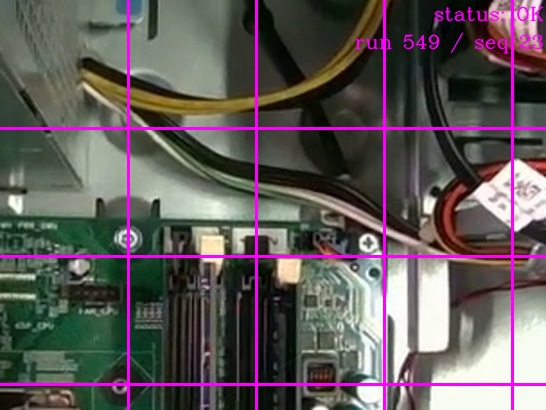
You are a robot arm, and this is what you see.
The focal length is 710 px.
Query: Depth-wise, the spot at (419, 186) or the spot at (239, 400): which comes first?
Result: the spot at (239, 400)
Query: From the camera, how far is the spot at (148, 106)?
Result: 7.7 inches
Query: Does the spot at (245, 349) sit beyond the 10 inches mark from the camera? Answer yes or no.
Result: no
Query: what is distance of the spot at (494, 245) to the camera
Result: 8.4 inches
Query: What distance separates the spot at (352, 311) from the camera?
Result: 8.7 inches
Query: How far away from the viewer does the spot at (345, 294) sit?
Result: 8.7 inches
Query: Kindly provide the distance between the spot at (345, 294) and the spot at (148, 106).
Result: 3.2 inches
